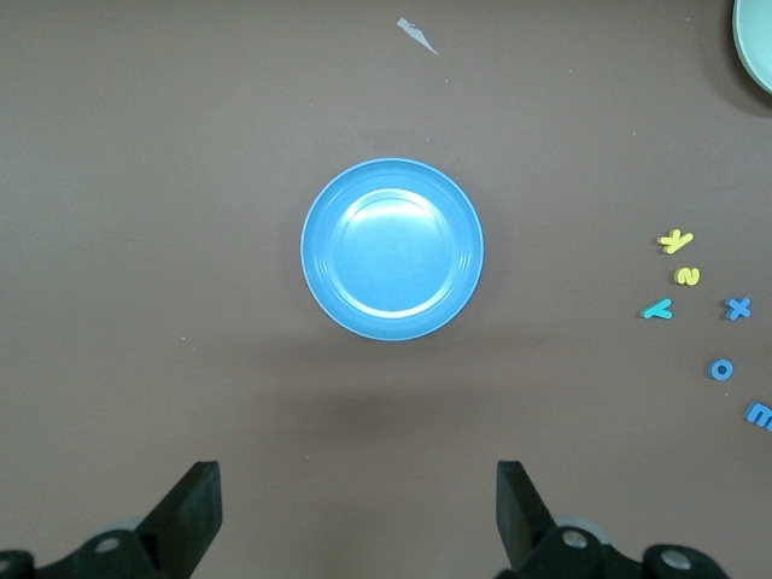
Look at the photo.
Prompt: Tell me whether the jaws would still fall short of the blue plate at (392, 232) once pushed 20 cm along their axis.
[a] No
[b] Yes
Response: [b]

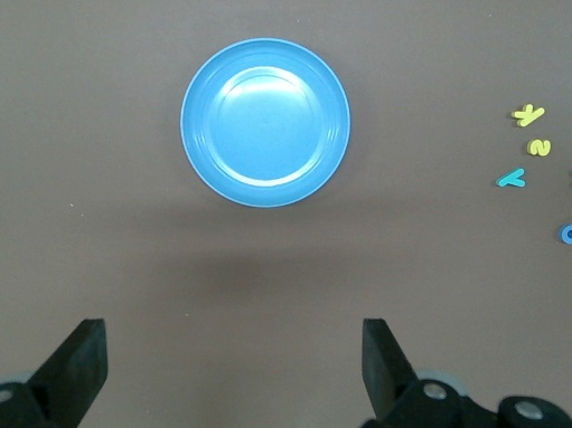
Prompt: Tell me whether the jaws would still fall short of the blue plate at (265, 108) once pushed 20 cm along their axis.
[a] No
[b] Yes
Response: [b]

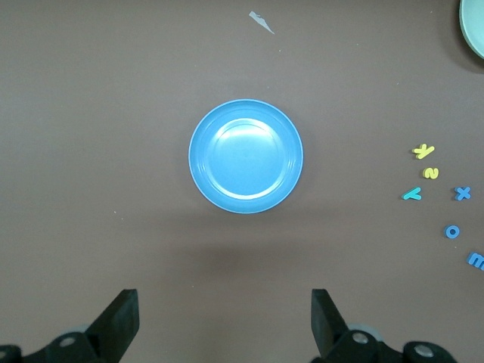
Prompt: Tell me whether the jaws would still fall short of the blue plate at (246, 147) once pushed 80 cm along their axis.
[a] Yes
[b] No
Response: [b]

